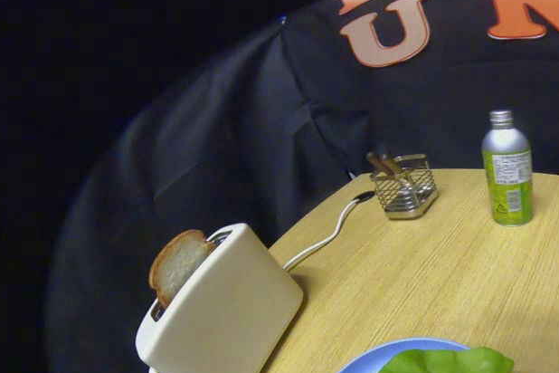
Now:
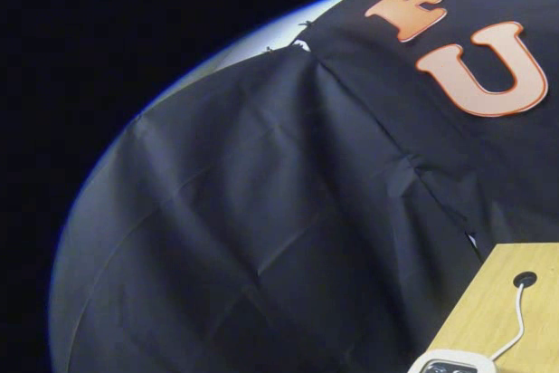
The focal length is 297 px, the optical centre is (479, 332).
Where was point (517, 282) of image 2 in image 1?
[356, 198]
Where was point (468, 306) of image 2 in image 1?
[307, 223]
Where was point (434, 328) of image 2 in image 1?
hidden
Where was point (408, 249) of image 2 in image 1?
[287, 182]
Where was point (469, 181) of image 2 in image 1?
[358, 122]
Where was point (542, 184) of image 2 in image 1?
[416, 120]
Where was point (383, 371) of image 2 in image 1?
hidden
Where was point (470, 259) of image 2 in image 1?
hidden
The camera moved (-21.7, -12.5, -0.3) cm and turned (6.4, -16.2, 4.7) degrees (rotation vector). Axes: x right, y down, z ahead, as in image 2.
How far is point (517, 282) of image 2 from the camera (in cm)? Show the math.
Same point in image 1: (356, 198)
Lens distortion: too large to triangulate
Depth ≈ 66.2 cm
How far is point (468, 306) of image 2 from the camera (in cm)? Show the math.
Same point in image 1: (307, 223)
Lens distortion: too large to triangulate
Depth ≈ 68.7 cm
